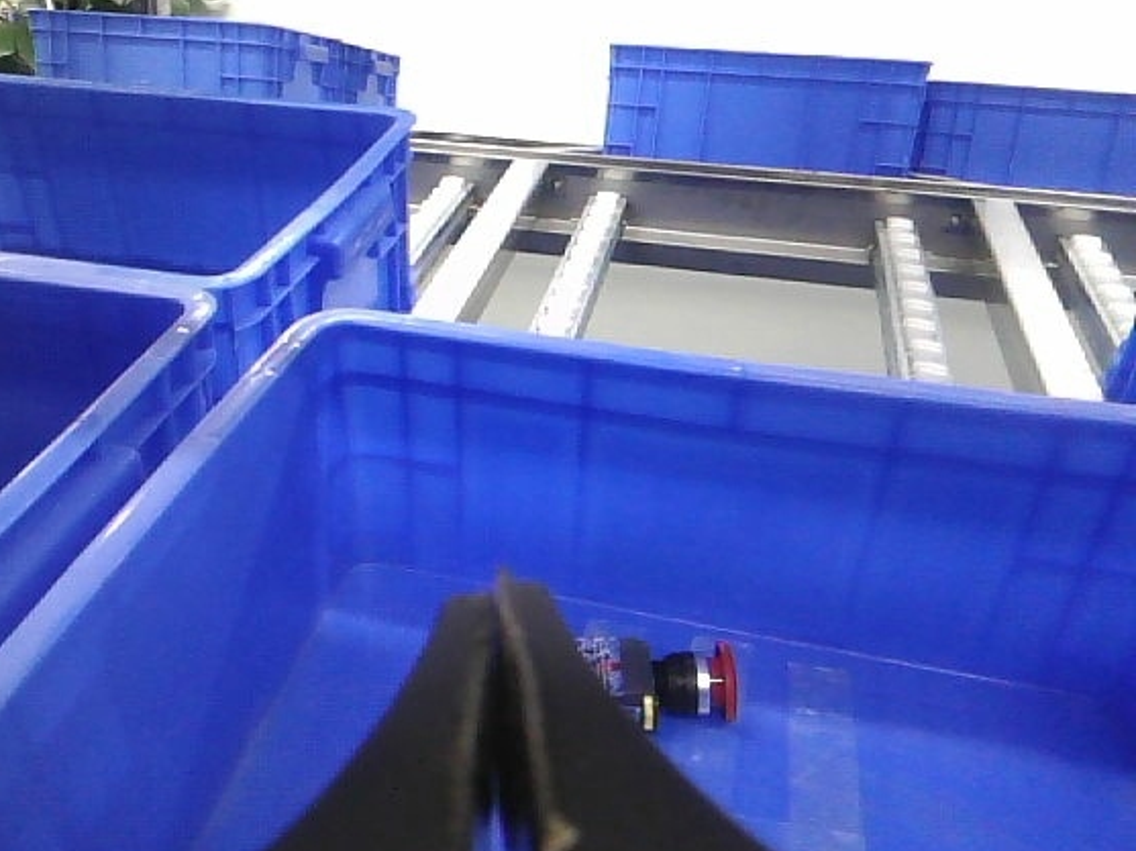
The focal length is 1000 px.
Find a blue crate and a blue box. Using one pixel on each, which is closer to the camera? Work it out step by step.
Blue crate: pixel (684, 105), depth ≈ 144.5 cm
Blue box: pixel (15, 392), depth ≈ 58.3 cm
Comparison: 58.3 < 144.5
Closer to the camera: blue box
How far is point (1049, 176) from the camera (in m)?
1.65
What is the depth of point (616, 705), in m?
0.09
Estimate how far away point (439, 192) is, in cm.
112.4
